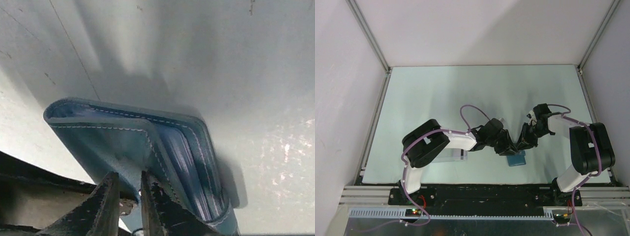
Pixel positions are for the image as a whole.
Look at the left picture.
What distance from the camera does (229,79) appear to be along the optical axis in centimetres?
9.8

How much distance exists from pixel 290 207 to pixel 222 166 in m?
0.031

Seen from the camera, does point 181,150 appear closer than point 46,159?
Yes

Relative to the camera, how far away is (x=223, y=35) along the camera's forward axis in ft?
0.291

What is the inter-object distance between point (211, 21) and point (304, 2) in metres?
0.023

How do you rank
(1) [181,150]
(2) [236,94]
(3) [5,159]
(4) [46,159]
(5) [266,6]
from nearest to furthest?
(5) [266,6] → (2) [236,94] → (1) [181,150] → (3) [5,159] → (4) [46,159]

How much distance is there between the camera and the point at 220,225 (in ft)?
0.481

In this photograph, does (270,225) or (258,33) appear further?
(270,225)

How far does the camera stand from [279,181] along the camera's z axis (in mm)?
121

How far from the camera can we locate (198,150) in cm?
12.5

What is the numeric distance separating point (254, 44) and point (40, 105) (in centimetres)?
13.7

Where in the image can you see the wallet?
(141, 142)

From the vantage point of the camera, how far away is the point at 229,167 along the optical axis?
0.131 metres

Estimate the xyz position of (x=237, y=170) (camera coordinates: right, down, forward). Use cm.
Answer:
(3.2, 2.1, 13.0)

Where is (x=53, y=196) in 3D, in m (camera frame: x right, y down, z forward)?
(-0.052, 0.039, 0.154)

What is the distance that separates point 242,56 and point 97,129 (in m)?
0.075

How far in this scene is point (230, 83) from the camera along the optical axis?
0.099 m

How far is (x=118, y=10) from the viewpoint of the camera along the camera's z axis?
3.99 inches
